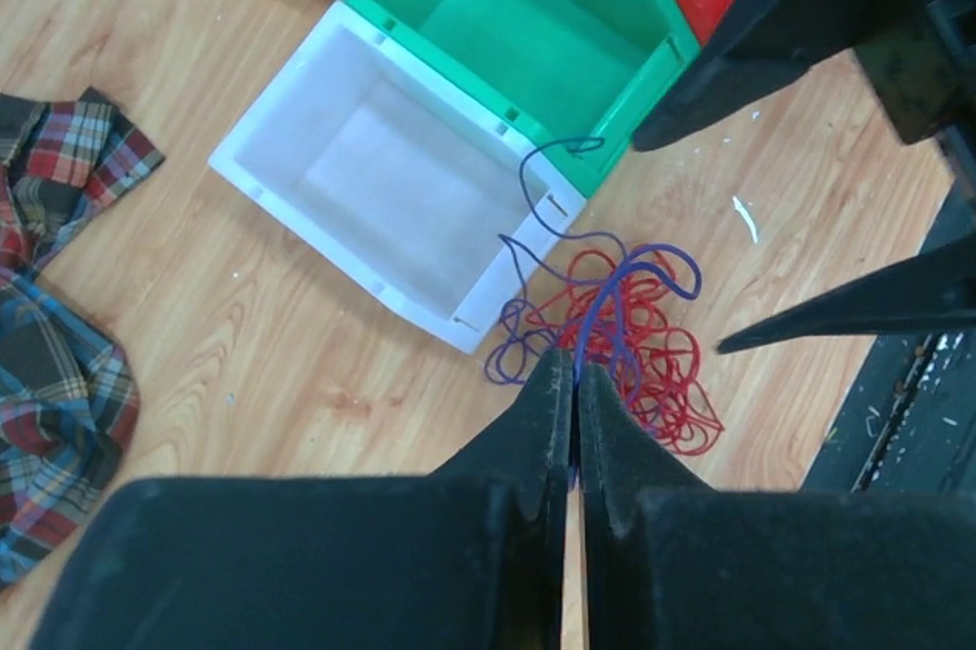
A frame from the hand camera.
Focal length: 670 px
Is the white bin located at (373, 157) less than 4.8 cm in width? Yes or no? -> No.
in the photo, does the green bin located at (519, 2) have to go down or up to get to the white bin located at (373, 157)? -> down
